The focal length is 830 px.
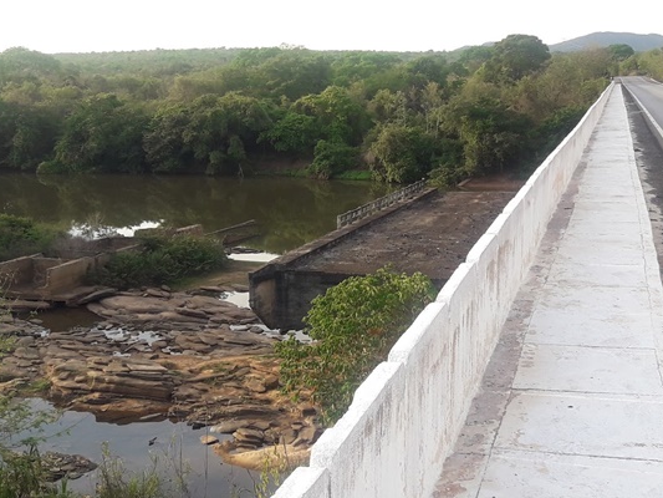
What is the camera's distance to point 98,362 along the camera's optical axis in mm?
23979

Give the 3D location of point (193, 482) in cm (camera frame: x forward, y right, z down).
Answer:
(1664, -278, 469)

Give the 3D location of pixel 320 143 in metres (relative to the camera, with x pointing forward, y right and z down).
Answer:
(70.88, -0.96, -9.01)

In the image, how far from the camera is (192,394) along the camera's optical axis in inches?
848

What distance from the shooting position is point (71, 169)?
240 feet

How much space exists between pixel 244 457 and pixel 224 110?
57.9 m

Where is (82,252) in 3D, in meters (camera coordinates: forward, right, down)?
(36.74, -11.05, 0.14)

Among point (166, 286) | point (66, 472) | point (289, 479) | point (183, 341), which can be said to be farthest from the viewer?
point (166, 286)

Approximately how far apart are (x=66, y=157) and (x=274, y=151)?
722 inches

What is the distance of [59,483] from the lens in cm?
1621

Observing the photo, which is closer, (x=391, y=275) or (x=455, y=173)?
(x=391, y=275)

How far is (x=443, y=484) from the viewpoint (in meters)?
4.75

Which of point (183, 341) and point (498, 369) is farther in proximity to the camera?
point (183, 341)

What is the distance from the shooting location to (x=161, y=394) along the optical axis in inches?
850

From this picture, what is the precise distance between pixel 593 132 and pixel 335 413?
17.9m

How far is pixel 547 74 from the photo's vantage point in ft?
253

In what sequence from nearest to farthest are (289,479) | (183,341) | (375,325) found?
1. (289,479)
2. (375,325)
3. (183,341)

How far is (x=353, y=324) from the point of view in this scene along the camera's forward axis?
1369cm

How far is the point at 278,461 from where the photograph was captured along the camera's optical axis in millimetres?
14033

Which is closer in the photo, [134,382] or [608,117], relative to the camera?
[134,382]

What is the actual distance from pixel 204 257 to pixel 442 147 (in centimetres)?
3340

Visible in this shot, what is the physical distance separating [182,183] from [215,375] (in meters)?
47.7

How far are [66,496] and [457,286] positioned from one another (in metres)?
9.98
